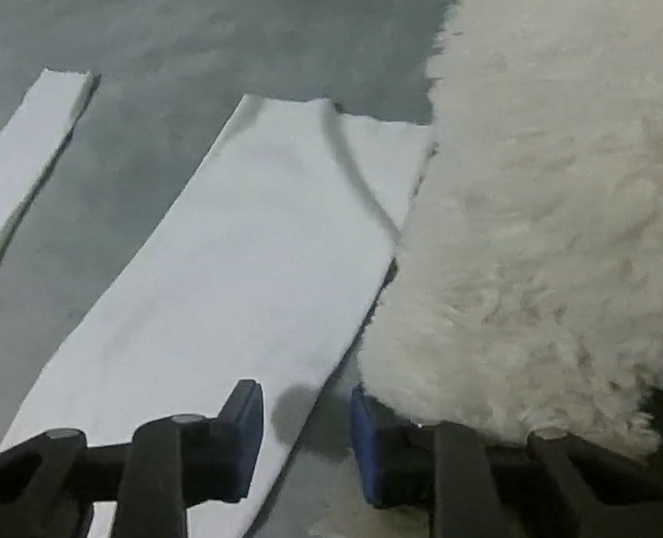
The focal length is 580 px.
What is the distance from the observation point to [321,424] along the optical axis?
17.2 cm

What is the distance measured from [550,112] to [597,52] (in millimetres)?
15

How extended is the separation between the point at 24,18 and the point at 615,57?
0.558m

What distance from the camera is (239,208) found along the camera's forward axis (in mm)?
219

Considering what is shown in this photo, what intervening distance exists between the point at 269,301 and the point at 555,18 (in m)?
0.130

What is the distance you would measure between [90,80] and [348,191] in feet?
0.722

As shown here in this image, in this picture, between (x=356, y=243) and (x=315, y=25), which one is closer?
(x=356, y=243)

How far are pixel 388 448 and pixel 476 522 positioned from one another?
0.099ft

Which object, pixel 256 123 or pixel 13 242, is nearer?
pixel 256 123

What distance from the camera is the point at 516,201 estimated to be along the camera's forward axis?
0.347 feet

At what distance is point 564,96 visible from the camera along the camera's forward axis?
0.324ft

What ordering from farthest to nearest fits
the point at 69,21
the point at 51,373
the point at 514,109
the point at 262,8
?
1. the point at 69,21
2. the point at 262,8
3. the point at 51,373
4. the point at 514,109

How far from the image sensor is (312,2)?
0.842ft

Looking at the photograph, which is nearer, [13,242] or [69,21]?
[13,242]

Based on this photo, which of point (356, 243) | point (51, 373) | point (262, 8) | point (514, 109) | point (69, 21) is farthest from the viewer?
point (69, 21)

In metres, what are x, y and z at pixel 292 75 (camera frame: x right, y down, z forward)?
(-0.017, -0.084, 0.241)

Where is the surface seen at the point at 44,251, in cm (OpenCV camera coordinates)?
(-14.5, -0.8, 26.7)

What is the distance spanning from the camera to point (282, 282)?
196 millimetres

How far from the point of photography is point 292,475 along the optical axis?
6.58 inches

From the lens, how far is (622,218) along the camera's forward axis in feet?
0.298

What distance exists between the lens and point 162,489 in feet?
0.241

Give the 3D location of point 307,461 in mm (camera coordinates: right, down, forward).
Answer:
(-7, 58, 168)

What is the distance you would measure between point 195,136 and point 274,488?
16.1 centimetres
